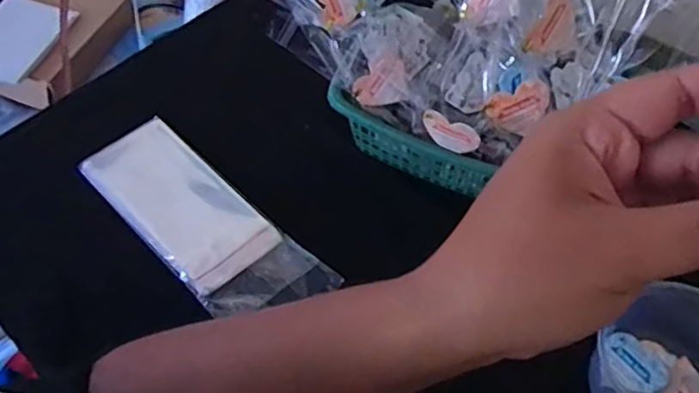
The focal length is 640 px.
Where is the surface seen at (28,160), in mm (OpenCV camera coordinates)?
(-319, -35, 633)

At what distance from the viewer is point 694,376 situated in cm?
41.7

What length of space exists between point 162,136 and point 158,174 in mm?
41

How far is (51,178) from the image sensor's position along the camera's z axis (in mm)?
682

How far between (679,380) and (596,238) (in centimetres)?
27.4

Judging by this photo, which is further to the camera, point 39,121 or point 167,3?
point 167,3

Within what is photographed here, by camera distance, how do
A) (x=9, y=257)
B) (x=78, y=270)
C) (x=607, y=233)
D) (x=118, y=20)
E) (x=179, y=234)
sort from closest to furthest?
(x=607, y=233) < (x=179, y=234) < (x=9, y=257) < (x=78, y=270) < (x=118, y=20)

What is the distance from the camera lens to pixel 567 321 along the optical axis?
0.218 metres

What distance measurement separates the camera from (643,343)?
17.11 inches

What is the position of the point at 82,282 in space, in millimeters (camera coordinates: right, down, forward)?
(-355, 115, 848)

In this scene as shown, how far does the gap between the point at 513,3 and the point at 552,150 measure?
0.284 m

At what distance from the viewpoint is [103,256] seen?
0.828m

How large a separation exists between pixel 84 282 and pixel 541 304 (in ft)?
2.506

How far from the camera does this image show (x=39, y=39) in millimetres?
978

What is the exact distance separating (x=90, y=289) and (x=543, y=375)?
2.033 ft

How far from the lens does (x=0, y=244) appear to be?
0.710 m

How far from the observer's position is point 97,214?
2.512 ft

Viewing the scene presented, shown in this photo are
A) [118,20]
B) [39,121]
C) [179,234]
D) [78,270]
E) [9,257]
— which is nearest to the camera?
[179,234]

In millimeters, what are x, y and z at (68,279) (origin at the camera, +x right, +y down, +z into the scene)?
(-366, 108, 828)

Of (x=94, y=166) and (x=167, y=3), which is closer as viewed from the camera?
(x=94, y=166)

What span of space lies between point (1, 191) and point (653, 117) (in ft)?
2.040

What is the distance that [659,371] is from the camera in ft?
1.377
